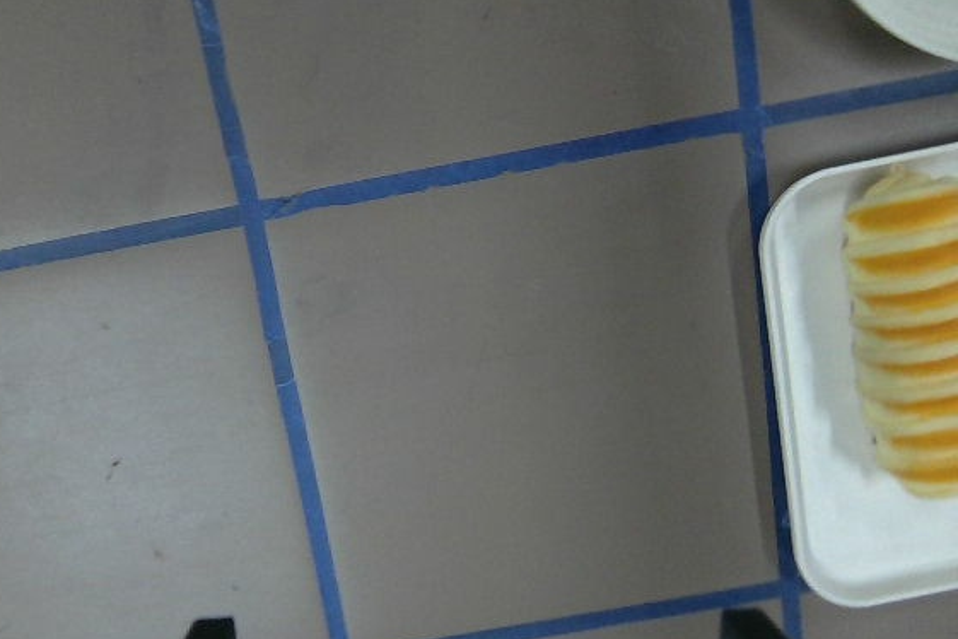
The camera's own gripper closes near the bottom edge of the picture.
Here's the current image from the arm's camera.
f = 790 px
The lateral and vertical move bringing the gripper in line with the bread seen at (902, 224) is twenty centimetres to the right and nine centimetres up.
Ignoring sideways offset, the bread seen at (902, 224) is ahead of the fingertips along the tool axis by nineteen centimetres.
